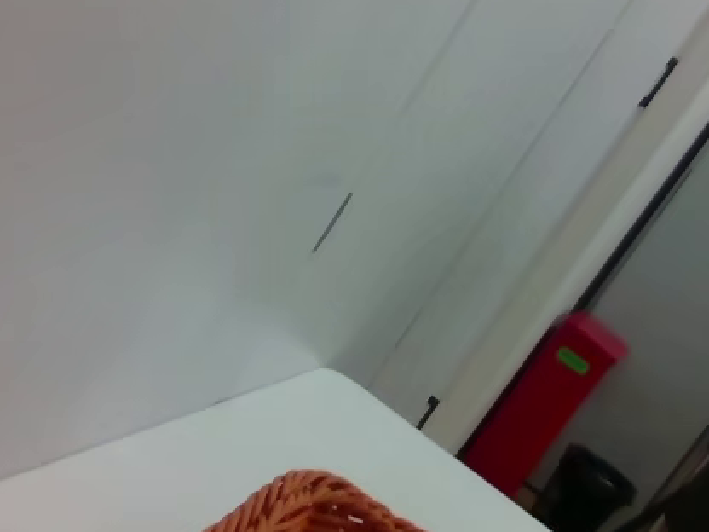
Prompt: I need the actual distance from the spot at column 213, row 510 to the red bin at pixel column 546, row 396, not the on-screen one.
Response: Straight line: 72.6in.

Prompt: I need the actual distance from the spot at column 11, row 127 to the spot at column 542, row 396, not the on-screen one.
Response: Straight line: 82.0in.

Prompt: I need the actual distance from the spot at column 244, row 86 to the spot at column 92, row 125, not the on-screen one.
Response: Straight line: 3.4in.

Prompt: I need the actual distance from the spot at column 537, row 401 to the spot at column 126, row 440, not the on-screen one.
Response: Straight line: 73.0in.

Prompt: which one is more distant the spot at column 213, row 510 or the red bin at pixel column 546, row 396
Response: That would be the red bin at pixel column 546, row 396.

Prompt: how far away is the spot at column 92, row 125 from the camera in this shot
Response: Approximately 13.3in.

